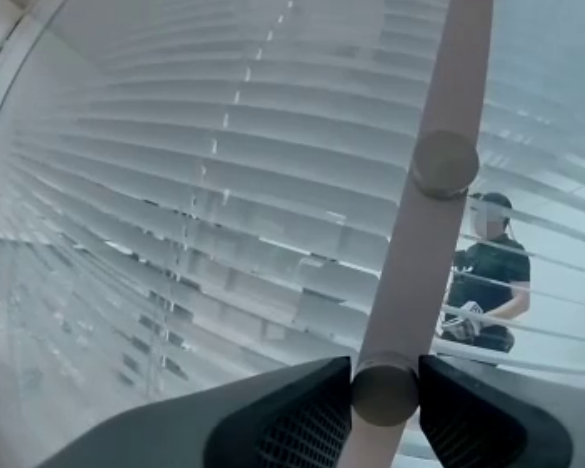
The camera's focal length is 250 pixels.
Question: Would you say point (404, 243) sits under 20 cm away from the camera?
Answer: Yes

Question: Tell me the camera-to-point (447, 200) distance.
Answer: It's roughly 8.9 cm from the lens.

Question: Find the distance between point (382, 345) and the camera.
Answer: I'd say 9.4 cm.

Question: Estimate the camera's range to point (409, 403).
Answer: Roughly 7.9 cm from the viewpoint.

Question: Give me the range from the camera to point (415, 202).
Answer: Around 9.5 cm.

